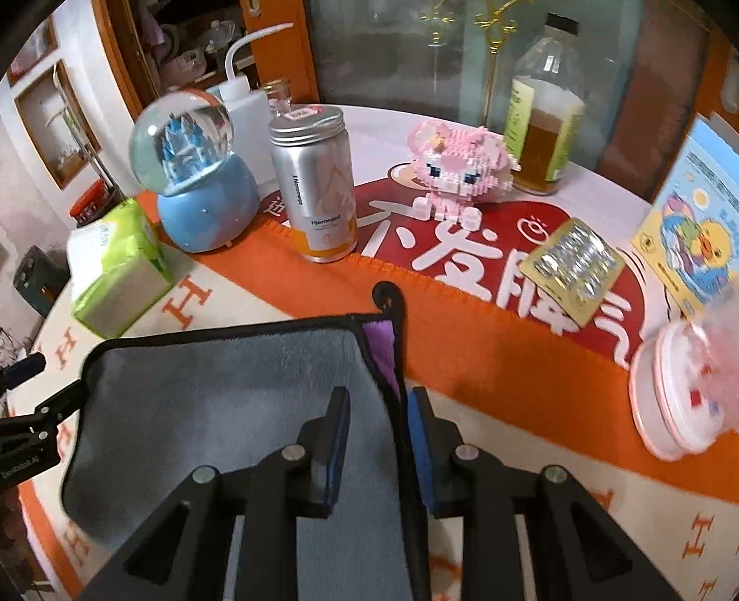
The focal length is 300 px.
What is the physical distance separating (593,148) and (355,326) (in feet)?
1.54

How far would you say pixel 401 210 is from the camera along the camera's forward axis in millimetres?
267

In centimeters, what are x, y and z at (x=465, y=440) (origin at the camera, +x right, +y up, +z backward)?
(5.7, -8.2, -15.6)

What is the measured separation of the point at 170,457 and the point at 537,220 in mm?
367

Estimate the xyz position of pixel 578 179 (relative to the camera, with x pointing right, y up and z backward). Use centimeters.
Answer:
(26.4, 16.0, -29.1)

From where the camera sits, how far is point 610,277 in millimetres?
203

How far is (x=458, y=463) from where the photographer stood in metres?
0.07

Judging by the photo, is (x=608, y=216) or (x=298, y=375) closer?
(x=298, y=375)

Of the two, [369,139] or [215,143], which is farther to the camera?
[369,139]

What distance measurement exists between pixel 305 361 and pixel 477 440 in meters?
0.12

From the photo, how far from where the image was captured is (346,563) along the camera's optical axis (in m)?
0.11

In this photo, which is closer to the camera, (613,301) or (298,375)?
(298,375)

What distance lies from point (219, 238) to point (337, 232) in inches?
4.57

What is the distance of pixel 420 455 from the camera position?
8.5 cm

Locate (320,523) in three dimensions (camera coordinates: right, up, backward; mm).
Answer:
(-27, -116, -124)

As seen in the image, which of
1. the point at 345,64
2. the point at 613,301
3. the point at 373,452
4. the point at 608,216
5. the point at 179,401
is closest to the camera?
the point at 373,452

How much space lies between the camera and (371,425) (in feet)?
0.50

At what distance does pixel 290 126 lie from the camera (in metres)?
0.16

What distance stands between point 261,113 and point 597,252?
35.8 cm

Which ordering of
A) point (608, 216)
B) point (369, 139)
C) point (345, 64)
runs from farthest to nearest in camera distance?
point (345, 64)
point (369, 139)
point (608, 216)

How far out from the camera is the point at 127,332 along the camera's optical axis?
220mm

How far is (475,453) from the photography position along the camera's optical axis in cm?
7.3

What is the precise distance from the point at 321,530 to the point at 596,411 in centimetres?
19.0
